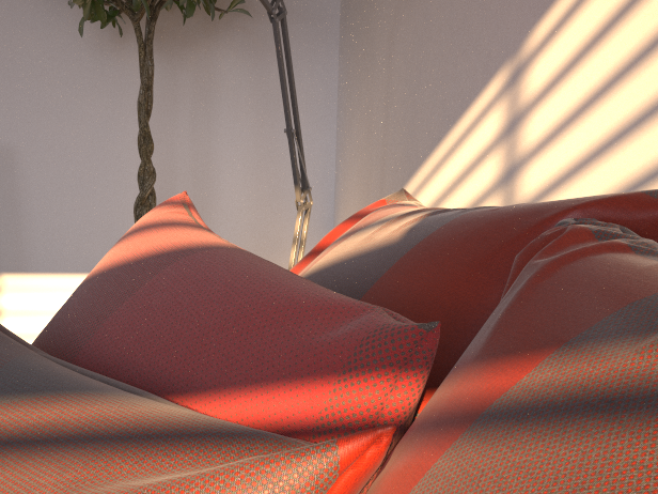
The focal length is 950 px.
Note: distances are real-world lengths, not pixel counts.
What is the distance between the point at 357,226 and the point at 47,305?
71.7 inches

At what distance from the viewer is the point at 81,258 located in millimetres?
2794

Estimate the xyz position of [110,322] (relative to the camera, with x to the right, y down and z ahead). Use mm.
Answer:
(-208, 72, 898)

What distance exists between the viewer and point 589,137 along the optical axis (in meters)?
1.14

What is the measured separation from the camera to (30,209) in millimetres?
2750

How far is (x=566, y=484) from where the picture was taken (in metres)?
0.39

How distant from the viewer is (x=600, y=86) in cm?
111

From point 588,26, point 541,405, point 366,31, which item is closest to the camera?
point 541,405

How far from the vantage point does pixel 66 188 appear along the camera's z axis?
2.76 metres

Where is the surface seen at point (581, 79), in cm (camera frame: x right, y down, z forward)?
(31, -20, 116)

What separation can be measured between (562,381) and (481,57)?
3.74ft

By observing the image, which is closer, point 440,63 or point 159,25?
point 440,63

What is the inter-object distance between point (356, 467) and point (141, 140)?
6.52 feet

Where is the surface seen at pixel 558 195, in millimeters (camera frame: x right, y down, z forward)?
(296, -67, 1228)

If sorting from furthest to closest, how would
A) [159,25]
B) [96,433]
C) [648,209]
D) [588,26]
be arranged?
[159,25]
[588,26]
[648,209]
[96,433]

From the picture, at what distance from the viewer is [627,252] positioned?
0.62 meters

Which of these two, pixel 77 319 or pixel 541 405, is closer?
pixel 541 405

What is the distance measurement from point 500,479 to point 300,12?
251cm

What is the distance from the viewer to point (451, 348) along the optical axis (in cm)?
78

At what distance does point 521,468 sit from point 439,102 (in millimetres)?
1402

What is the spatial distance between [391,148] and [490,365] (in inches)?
64.4

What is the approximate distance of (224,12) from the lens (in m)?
2.59

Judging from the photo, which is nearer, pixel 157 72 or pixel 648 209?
pixel 648 209
